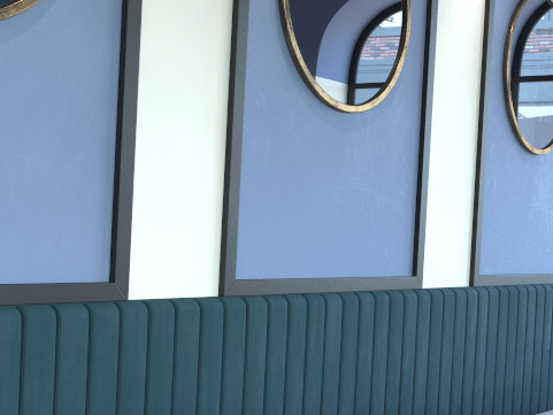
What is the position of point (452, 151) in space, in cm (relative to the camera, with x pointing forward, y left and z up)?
(463, -80, 26)

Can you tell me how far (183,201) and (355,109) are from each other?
0.98 metres

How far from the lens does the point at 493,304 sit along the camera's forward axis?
4854 mm

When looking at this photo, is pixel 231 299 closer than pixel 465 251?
Yes

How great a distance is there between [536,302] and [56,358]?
10.3ft

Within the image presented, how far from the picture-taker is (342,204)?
3961 millimetres

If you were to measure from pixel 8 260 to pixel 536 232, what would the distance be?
3.35 m

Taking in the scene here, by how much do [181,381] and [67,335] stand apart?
48 cm

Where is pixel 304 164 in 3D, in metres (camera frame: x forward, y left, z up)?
(3.76, -0.10, 0.16)

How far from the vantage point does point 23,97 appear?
2804 mm

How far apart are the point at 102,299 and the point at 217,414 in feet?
1.97

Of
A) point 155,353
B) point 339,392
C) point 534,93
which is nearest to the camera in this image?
point 155,353

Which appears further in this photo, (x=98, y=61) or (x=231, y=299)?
(x=231, y=299)

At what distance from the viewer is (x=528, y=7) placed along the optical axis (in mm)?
5178

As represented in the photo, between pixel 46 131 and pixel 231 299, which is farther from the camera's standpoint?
pixel 231 299

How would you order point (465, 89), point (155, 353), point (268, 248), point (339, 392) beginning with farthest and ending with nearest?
point (465, 89), point (339, 392), point (268, 248), point (155, 353)

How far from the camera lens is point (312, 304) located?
3.70 metres

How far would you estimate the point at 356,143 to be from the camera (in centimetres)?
403

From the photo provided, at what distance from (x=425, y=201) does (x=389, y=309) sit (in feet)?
1.84

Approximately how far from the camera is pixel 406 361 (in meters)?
4.23

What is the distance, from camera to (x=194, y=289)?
333cm

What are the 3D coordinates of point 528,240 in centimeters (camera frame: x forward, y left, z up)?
(532, -134, -17)

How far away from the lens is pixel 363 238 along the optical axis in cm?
409
